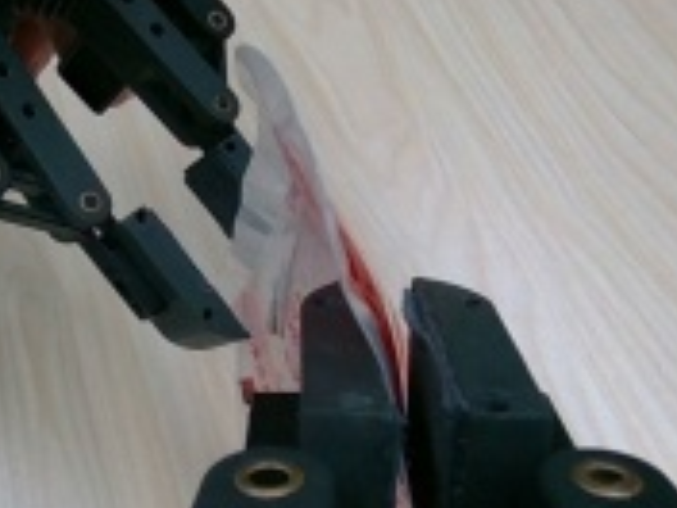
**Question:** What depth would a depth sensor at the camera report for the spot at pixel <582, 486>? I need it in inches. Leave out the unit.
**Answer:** 2.8

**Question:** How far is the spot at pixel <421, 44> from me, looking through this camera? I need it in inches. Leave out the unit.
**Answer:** 16.8

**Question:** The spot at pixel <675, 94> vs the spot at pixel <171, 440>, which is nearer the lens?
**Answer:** spot at pixel <171, 440>

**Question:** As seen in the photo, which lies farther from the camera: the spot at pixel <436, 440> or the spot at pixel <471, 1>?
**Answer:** spot at pixel <471, 1>

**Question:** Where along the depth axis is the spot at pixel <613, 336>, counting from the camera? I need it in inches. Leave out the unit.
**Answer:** 13.1

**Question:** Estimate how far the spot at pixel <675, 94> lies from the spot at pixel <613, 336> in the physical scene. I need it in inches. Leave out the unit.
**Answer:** 5.8

